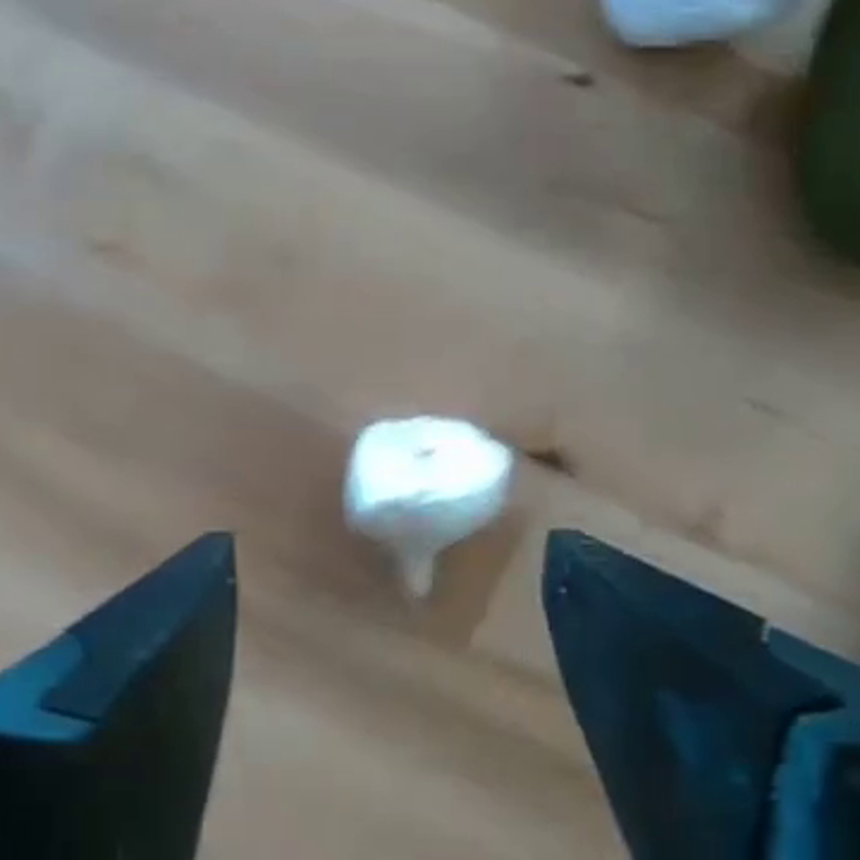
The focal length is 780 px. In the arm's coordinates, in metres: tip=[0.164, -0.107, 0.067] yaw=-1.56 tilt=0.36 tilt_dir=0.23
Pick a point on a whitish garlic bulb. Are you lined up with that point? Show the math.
Whitish garlic bulb: pixel (426, 481)
Spot straight below the gripper: (404, 516)
Error right in the image ~ 0.004 m
Error up in the image ~ 0.007 m
Image right, in the arm's axes = (cos(yaw), sin(yaw)) = (cos(-1.56), sin(-1.56)) = (0.011, -1.000)
Image up, in the arm's axes = (-sin(yaw), cos(yaw)) = (1.000, 0.011)
Move = error right * image right + error up * image up = 0.004 * (0.011, -1.000) + 0.007 * (1.000, 0.011) = (0.007, -0.004) m
Goal = tip + move = (0.164, -0.107) + (0.007, -0.004) = (0.171, -0.111) m
Distance to move = sqrt(0.007**2 + (-0.004)**2) = 0.008 m
Lined up (within 0.02 m)? 0.008 < 0.02, so yes
